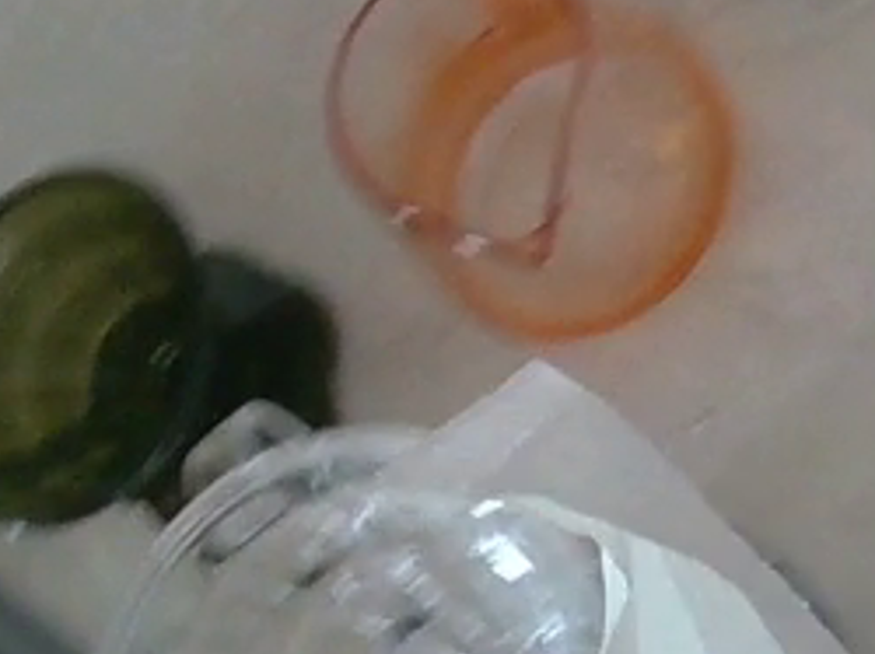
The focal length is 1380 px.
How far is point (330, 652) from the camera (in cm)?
24.0
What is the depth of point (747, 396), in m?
0.392
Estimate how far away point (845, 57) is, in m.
0.402
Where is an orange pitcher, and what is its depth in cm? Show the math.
Pixel: (533, 124)
Opposite edges: (438, 275), (594, 2)
Span in pixels = √((594 - 438)² + (275 - 2)²) = 314 px
True span ≈ 10.0 cm
Depth = focal length × true span / span in pixels = 1380 × 10.0 / 314 = 43.9 cm
